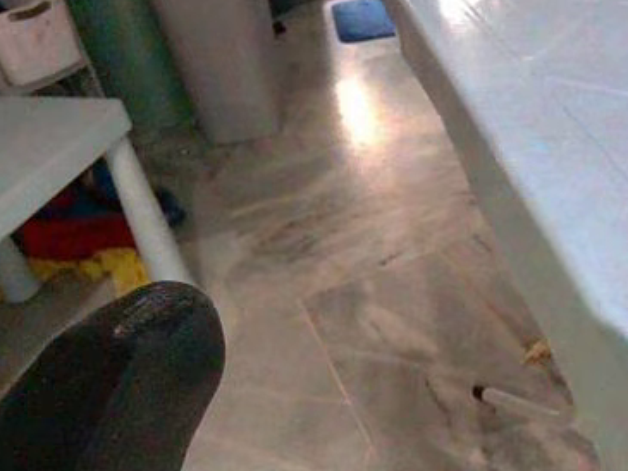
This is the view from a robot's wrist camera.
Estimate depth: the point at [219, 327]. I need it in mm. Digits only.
107
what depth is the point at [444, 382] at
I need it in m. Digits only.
1.063
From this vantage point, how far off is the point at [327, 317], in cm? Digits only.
123.0
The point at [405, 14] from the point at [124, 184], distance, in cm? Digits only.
79.9
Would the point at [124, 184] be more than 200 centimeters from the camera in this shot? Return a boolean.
False
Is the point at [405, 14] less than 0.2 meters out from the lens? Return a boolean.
False
